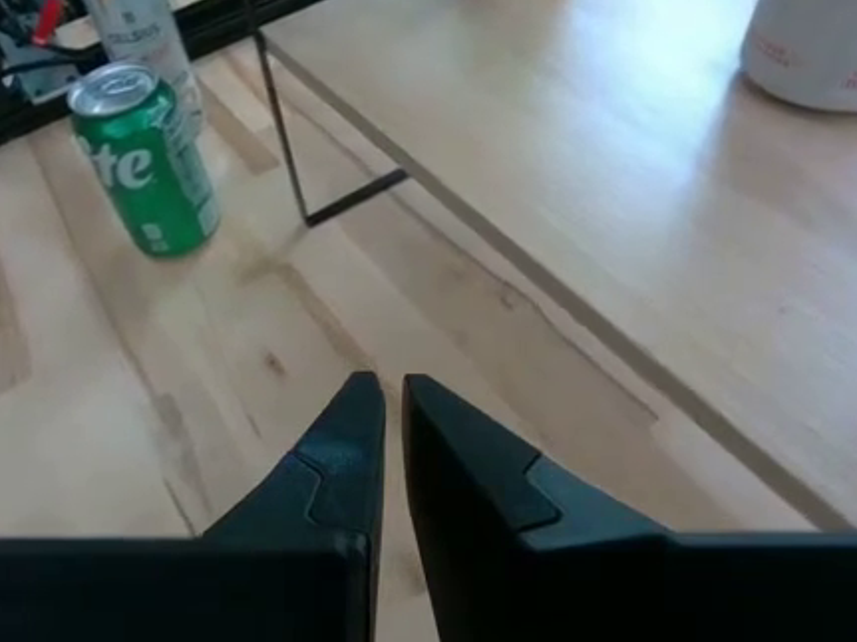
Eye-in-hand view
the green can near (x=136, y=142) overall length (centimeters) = 12.6
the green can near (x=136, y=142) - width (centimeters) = 6.0
